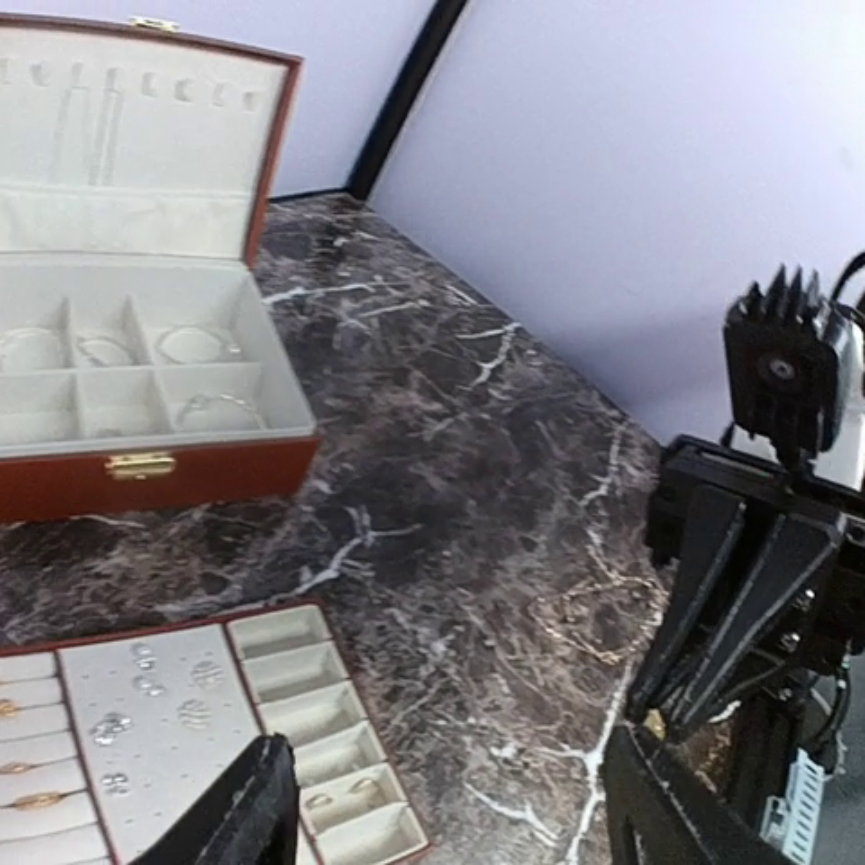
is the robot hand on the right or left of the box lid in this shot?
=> right
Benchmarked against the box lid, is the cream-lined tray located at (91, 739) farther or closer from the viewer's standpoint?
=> closer
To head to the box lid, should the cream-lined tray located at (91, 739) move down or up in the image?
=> up
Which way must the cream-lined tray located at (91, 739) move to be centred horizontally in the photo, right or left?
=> right
